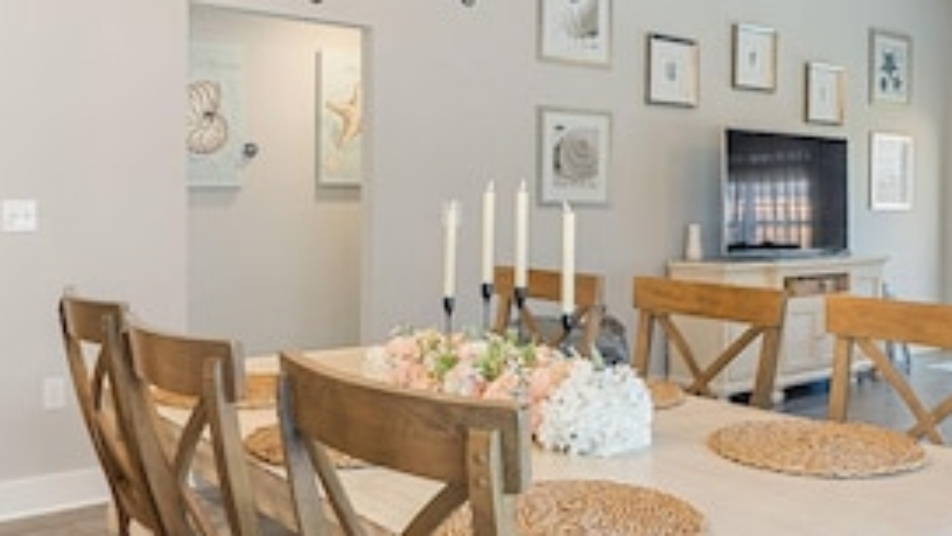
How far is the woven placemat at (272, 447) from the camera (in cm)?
179.8
